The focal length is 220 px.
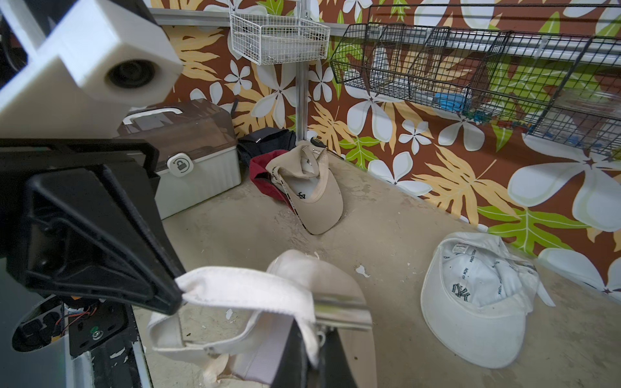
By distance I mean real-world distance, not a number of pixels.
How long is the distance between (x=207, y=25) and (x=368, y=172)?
2.144 feet

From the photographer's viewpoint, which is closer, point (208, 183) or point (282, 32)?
point (208, 183)

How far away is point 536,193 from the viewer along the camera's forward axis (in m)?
0.497

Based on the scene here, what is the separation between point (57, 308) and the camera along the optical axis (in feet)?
1.196

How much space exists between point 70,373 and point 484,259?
76.0cm

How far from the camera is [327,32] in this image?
2.262 ft

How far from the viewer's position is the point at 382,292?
437 millimetres

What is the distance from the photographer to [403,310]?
409mm

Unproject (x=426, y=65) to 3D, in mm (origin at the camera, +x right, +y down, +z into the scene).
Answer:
(300, -306, 559)

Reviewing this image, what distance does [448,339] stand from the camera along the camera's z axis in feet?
1.209

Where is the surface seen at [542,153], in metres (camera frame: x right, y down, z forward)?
(0.499, -0.079, 0.465)

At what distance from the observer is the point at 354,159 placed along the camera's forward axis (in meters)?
0.854

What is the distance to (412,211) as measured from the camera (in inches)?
24.59

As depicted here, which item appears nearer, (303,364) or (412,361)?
(303,364)

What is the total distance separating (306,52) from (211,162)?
41.7cm

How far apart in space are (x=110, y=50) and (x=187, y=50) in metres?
0.660

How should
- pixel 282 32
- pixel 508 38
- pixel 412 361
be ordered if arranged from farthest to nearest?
pixel 282 32
pixel 508 38
pixel 412 361

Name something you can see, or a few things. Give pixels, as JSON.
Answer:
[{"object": "silver buckle", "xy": [340, 310]}]
